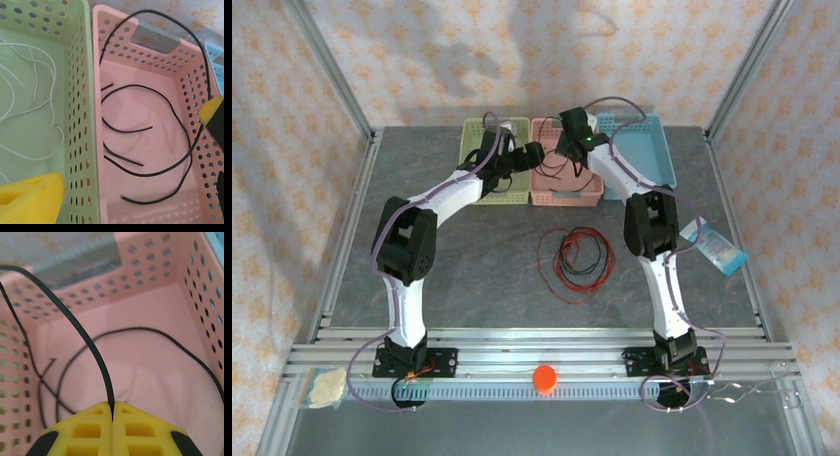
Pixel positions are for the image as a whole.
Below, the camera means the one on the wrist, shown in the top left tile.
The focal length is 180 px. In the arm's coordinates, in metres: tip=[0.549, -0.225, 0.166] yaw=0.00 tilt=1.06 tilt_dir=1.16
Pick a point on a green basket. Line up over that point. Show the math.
Green basket: pixel (79, 93)
Going straight down, the gripper lands at: (91, 189)
Error right in the picture ≈ -0.017 m
Error up in the picture ≈ 0.093 m
Picture right, in the arm's axes = (cos(yaw), sin(yaw)) = (cos(0.00), sin(0.00)) = (1.000, 0.000)
Picture up, in the arm's axes = (-sin(yaw), cos(yaw)) = (0.000, 1.000)
Move = error right · picture right + error up · picture up = -0.017 · (1.000, 0.000) + 0.093 · (0.000, 1.000) = (-0.017, 0.093) m
Goal = tip + move = (0.549, -0.225) + (-0.017, 0.093) = (0.532, -0.132) m
Distance to move = √((-0.017)² + 0.093²) = 0.095 m
Lined up to begin with (within 0.02 m)? 0.095 ≥ 0.02, so no
